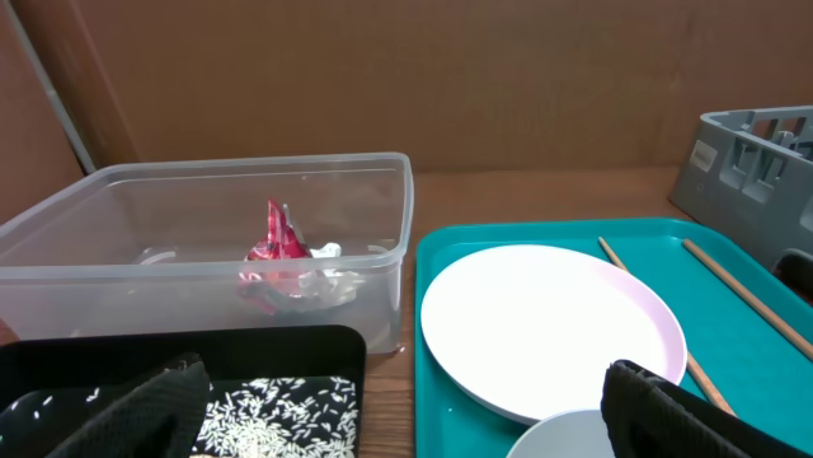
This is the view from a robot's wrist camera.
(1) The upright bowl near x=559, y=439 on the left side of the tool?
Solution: no
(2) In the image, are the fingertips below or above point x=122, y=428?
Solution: above
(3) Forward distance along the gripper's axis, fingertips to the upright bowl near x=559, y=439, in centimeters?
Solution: 7.2
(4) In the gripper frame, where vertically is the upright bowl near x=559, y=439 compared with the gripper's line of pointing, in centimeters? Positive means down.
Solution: +11.8
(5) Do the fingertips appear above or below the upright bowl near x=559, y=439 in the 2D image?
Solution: above
